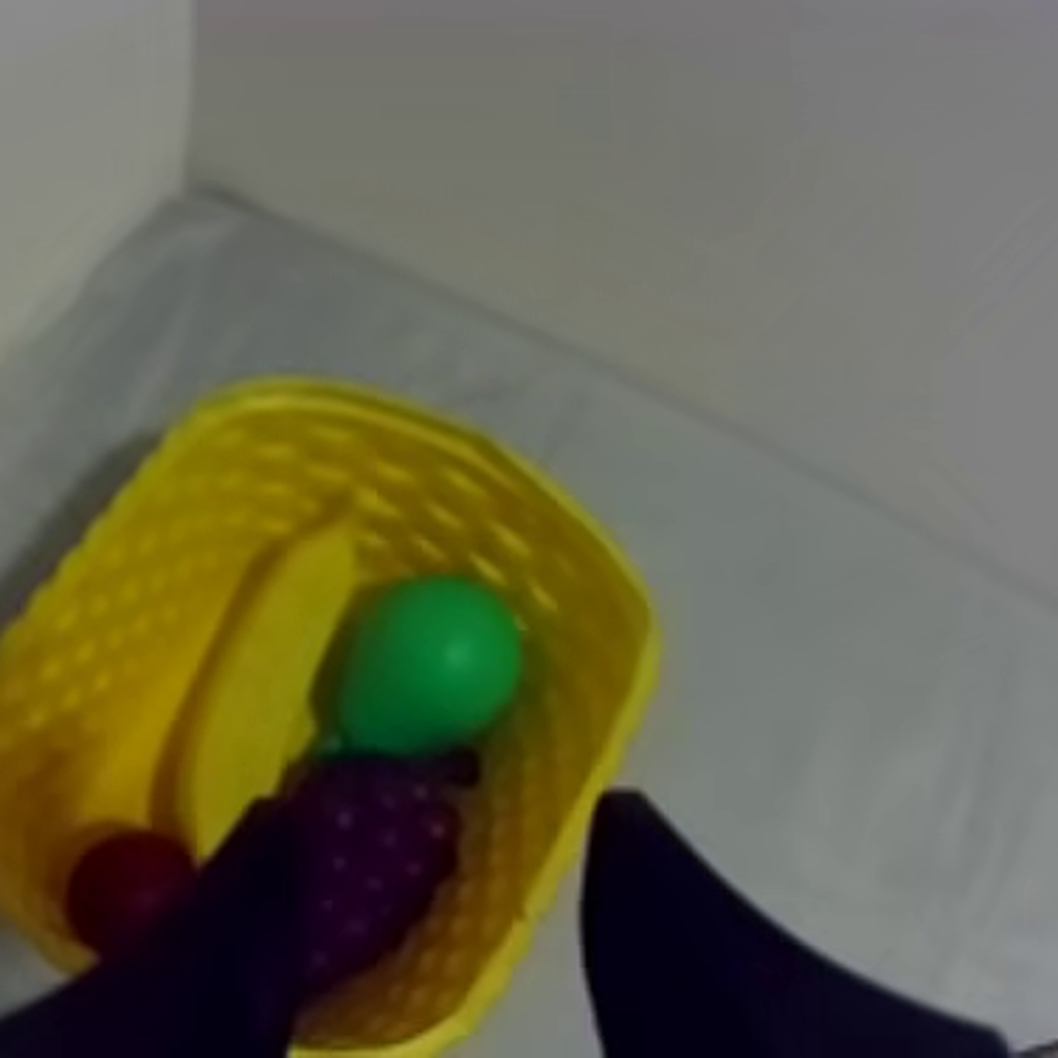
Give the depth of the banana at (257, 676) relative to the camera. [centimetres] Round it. Approximately 42 cm.
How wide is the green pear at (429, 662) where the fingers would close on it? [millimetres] It measures about 67 mm.
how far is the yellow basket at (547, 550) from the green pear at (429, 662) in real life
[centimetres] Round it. Straight line: 6 cm.
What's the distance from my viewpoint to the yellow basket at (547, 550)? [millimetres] Approximately 411 mm.
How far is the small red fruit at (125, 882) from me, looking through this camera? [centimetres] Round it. 33 cm or so.
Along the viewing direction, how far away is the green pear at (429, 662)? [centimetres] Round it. Looks like 40 cm.
